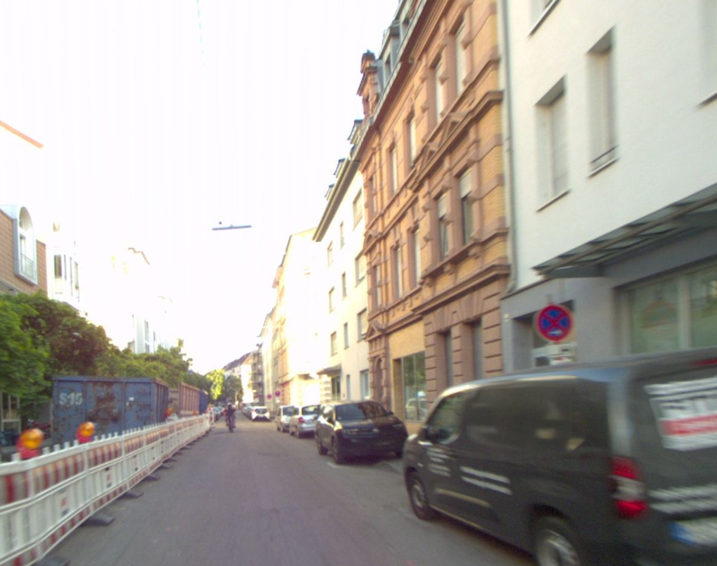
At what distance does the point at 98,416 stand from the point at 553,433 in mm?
10748

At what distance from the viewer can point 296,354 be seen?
173 ft

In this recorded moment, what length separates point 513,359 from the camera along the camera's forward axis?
11.9 meters

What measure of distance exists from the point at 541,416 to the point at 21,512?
4.55 m

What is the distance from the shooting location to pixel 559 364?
30.1ft

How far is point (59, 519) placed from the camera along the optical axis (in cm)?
515

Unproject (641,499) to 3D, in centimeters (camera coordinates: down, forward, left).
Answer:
(137, 365, -170)

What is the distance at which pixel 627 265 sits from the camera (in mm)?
8865

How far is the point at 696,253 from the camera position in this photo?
7.92m

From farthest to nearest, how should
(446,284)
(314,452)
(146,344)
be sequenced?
1. (146,344)
2. (314,452)
3. (446,284)

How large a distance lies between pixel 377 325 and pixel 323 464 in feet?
31.0

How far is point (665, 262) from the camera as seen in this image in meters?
8.41

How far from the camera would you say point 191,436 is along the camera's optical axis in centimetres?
2117

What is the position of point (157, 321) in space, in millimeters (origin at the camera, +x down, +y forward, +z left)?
(4940, 73726, 28640)

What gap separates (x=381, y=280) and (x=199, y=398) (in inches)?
474

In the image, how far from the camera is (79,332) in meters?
15.8

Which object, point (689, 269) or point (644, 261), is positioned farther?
point (644, 261)

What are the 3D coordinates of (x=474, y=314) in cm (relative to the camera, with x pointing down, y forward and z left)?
(87, 1409, -257)

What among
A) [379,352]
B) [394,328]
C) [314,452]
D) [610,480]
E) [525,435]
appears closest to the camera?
[610,480]

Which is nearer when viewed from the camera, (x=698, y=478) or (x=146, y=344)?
(x=698, y=478)

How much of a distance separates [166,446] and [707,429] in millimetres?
13009

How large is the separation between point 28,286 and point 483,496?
90.9 ft

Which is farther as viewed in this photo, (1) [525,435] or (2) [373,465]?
(2) [373,465]
